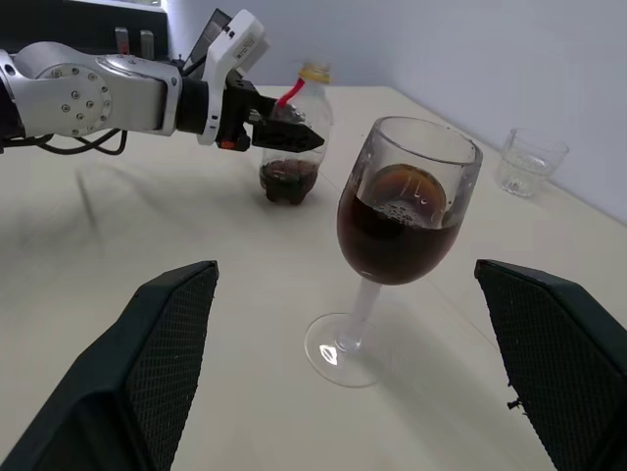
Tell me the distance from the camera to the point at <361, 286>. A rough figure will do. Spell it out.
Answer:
Twenty-seven centimetres
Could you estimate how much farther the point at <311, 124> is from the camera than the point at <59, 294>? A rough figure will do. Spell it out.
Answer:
Nine centimetres
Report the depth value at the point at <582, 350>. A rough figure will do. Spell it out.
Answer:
Seven centimetres
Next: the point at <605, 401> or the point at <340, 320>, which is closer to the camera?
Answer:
The point at <605, 401>
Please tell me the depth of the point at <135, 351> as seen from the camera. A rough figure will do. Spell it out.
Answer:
Six centimetres
